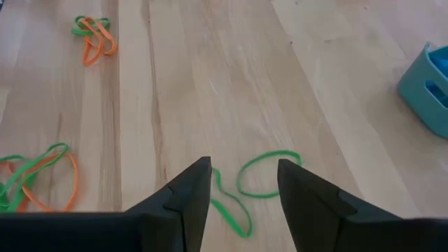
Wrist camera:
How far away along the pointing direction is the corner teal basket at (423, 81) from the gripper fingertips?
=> 13.6 centimetres
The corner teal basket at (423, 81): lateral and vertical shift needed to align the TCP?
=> right 19.2 centimetres and up 1.8 centimetres
